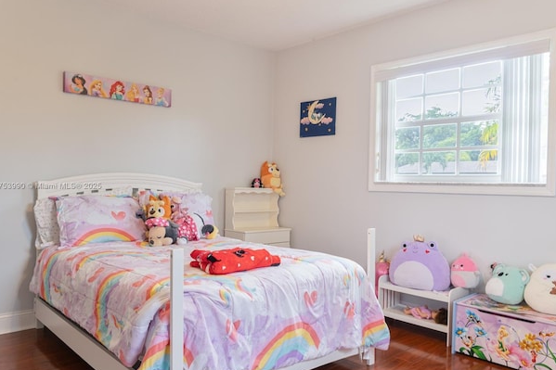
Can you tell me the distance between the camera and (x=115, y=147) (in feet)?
11.6

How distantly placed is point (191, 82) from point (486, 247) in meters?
2.86

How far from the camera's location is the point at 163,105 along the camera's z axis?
12.5 ft

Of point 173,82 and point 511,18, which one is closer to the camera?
point 511,18

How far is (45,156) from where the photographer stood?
3.19 metres

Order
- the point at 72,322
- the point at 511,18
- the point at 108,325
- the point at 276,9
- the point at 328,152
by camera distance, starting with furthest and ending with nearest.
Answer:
the point at 328,152
the point at 276,9
the point at 511,18
the point at 72,322
the point at 108,325

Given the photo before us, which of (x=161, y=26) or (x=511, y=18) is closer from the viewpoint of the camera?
(x=511, y=18)

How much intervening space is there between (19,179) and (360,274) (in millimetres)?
2461

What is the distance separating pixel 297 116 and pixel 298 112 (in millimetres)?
40

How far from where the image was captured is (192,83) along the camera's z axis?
4037mm

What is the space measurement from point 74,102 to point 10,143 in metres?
0.55

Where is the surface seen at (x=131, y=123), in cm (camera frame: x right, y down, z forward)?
(-124, -52, 363)

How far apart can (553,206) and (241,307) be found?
2.14 meters

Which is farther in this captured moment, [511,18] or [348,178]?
[348,178]

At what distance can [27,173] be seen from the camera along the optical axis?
3.11 m

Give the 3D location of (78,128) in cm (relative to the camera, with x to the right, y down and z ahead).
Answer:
(-155, -44, 334)

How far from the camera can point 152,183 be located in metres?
3.70

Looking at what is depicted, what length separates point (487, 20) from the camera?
3.05 m

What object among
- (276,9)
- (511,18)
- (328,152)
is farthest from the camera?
(328,152)

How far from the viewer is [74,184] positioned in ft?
10.7

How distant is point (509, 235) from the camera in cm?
295

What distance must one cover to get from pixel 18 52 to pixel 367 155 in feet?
9.22

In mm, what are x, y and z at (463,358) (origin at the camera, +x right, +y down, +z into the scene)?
(1174, 1098, 2715)
